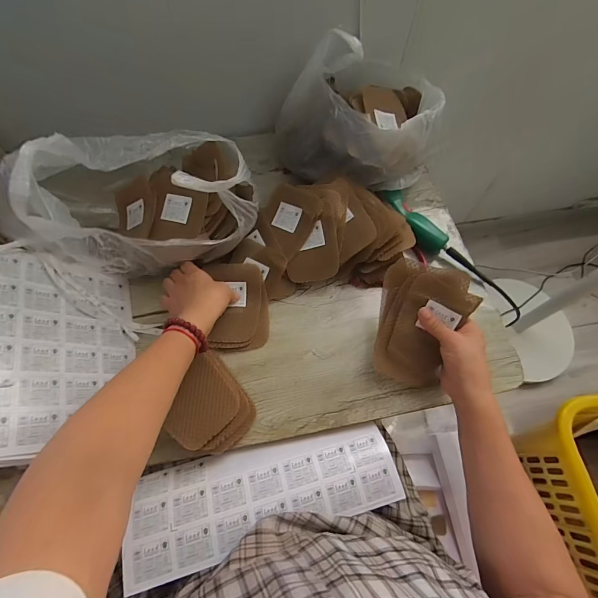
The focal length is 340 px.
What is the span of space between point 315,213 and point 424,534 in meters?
0.470

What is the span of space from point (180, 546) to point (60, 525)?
216 mm

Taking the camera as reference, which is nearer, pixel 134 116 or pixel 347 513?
pixel 347 513

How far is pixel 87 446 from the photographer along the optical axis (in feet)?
0.826

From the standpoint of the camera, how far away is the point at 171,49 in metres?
0.703

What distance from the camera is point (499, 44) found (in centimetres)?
149.6

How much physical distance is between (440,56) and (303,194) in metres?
1.703

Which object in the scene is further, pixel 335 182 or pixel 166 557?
pixel 335 182

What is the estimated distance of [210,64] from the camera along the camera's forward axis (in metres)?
0.739

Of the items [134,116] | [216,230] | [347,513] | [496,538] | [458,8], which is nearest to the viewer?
[496,538]

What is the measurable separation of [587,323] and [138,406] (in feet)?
4.838

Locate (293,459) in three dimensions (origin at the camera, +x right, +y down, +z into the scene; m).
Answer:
(-0.007, 0.209, 0.437)

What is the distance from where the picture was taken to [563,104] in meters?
1.368

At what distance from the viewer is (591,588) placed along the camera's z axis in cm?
59.8

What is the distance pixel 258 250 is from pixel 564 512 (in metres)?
0.765

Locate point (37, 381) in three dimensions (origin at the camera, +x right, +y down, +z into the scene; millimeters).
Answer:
(-299, 95, 383)

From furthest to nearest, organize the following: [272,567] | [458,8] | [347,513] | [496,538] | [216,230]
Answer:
1. [458,8]
2. [216,230]
3. [347,513]
4. [496,538]
5. [272,567]

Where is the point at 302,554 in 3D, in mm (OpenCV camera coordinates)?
(3, 211, 277)

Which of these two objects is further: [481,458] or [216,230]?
[216,230]

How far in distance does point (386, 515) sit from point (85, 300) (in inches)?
19.78

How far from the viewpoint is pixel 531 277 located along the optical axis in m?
1.251

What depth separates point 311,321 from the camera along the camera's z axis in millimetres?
534

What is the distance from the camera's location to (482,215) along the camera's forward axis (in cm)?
187.8
